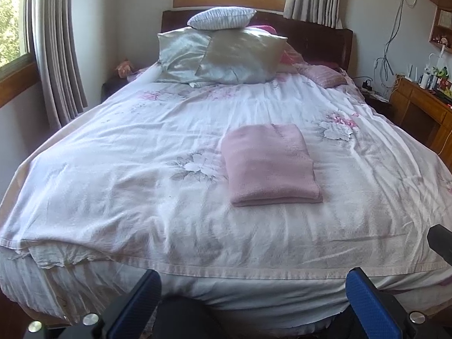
Depth-wise, the wooden desk at pixel column 429, row 107 or the pink garment at pixel column 272, row 165: which comes first?
The pink garment.
Give your best guess for how wide the pink garment at pixel column 272, row 165 is. Use centimeters. A rough figure will do. Write numbers in words.
Twenty-two centimetres.
What's the distance to the bed at pixel column 122, row 193 from the camera position? Use centimeters. A rough figure will do. Write numbers in words.
Forty-four centimetres.
